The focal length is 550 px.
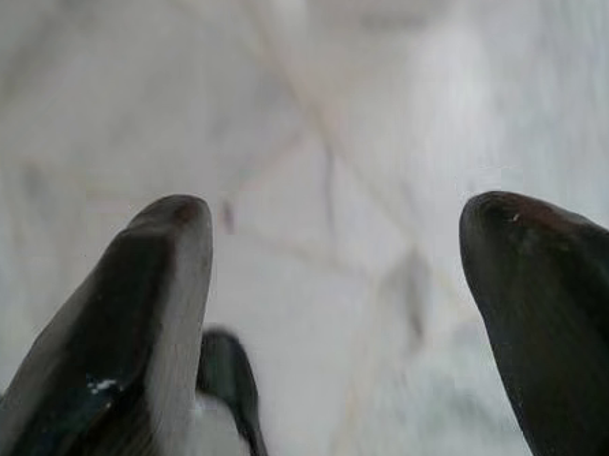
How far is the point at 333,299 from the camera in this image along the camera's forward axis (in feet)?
2.266

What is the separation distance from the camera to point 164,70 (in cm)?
79.6

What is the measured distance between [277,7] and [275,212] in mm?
310

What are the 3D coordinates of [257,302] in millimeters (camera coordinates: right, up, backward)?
(-61, -93, -691)

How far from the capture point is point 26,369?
60 mm

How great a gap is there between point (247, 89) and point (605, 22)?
481 mm

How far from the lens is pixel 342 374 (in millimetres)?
677

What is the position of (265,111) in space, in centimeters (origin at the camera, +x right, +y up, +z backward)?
(-5.5, 15.8, -74.7)

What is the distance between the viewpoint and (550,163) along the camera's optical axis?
72.6 cm

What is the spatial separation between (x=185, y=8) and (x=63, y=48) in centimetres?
19.5

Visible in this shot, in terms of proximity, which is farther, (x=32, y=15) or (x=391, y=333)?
(x=32, y=15)

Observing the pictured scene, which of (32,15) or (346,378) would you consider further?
(32,15)

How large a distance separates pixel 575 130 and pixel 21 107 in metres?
0.771

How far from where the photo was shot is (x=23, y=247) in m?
0.721

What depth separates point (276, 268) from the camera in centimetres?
69.8

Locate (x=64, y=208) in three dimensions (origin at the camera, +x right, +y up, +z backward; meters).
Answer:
(-0.331, 0.028, -0.737)

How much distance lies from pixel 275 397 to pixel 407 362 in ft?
0.543

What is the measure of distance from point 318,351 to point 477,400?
7.65 inches

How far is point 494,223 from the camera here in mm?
92

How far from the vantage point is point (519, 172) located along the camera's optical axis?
0.722 m
